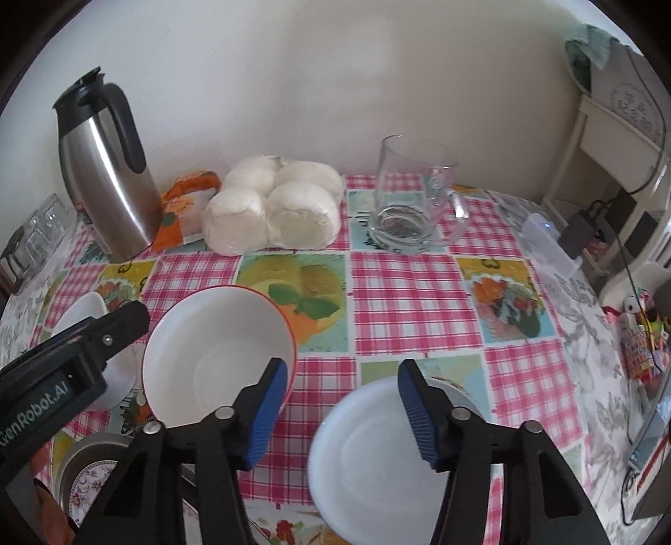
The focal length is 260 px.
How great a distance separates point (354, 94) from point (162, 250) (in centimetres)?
35.8

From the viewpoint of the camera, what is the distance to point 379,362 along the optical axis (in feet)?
0.686

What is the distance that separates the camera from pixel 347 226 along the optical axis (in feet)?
1.016

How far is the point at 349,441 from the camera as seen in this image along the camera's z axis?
0.480ft

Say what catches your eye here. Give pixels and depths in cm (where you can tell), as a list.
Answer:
- flowered plate (90, 478)
- pale blue bowl (378, 461): 14.3 cm
- white squarish bowl (84, 310)
- red-rimmed white bowl (210, 356): 20.3 cm
- glass mug (413, 206)

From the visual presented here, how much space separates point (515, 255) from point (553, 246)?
0.081 meters

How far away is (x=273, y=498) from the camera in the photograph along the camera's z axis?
0.470 feet

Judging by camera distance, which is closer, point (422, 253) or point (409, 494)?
point (409, 494)

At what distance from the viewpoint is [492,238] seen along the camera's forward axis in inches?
12.11

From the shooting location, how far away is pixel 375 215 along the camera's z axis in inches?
11.13

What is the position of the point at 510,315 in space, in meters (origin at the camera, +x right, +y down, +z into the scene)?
(0.185, 0.022, 0.235)

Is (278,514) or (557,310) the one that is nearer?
(278,514)

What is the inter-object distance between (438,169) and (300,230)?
0.146 meters

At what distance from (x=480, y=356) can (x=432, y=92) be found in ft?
1.272

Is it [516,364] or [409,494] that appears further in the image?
[516,364]

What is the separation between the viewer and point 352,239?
297mm

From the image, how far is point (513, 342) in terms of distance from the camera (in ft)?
0.716

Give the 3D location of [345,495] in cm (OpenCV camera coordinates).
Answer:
(0.4, 12.4, 12.5)
